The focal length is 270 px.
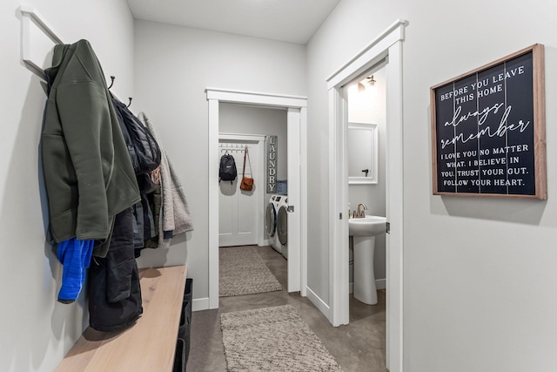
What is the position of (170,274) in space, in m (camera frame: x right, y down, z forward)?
(-0.89, 0.73, 2.20)

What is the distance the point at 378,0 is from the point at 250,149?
3.54m

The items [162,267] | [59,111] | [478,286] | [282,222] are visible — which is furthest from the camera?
[282,222]

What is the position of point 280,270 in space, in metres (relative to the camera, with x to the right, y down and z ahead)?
(0.03, 1.15, 3.66)

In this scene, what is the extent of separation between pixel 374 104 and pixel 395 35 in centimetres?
165

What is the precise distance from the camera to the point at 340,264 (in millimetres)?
2252

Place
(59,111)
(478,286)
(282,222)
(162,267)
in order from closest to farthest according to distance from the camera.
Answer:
(59,111) < (478,286) < (162,267) < (282,222)

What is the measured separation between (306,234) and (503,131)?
203cm

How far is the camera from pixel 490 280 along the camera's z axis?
1077 mm

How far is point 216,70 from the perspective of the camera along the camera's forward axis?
2.59 meters

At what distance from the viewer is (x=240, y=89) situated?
265cm

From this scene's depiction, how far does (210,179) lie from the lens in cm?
256

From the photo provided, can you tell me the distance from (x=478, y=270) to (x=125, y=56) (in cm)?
263

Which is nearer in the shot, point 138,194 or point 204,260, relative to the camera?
point 138,194

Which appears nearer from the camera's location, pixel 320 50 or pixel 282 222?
pixel 320 50

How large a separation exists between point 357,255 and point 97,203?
2.39 meters

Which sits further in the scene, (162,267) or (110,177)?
(162,267)

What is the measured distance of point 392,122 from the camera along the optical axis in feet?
5.16

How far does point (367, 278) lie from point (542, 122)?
207cm

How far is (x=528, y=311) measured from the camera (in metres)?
0.95

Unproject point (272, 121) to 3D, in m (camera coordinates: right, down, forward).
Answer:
(-0.10, -1.19, 4.95)

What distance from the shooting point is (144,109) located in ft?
7.91

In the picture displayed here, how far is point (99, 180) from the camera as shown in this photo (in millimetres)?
938
